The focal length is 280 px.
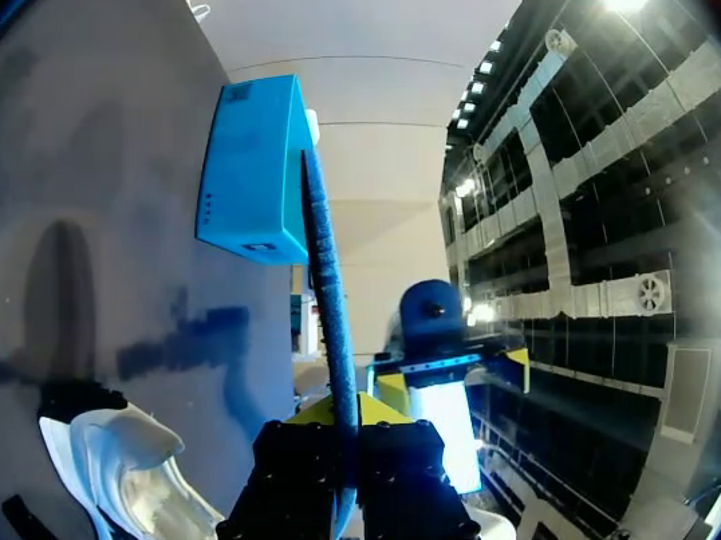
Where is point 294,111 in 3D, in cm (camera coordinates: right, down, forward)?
(-13.6, -33.5, 52.0)

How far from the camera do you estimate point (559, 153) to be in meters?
3.653

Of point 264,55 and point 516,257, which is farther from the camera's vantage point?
point 516,257

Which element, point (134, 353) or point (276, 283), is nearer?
point (134, 353)

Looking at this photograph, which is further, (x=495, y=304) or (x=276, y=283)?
(x=495, y=304)

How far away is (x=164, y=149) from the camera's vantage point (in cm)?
27.3

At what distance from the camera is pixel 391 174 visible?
262.0 centimetres

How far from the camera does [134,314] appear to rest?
231mm

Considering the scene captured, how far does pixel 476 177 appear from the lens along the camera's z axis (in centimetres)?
625.4

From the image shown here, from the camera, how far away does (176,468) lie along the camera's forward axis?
0.151 metres

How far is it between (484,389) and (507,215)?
4075 mm

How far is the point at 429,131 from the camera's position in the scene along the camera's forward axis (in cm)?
232.9

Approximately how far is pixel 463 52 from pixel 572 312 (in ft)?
13.960

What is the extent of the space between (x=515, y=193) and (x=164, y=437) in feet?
20.382

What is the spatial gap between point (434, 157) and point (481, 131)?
439.8cm

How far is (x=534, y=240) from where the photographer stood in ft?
15.701

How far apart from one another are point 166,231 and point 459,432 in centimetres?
200.8

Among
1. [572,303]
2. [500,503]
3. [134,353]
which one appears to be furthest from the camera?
[500,503]

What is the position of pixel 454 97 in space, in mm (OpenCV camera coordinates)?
(754, -1382, 1864)

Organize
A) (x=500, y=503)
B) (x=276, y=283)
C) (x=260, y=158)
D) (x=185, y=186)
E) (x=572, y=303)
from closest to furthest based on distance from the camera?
(x=185, y=186), (x=260, y=158), (x=276, y=283), (x=572, y=303), (x=500, y=503)

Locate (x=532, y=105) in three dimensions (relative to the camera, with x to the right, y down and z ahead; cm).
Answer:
(324.8, -315.1, 394.7)

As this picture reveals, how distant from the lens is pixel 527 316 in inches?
192.00

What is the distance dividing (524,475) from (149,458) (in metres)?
6.940
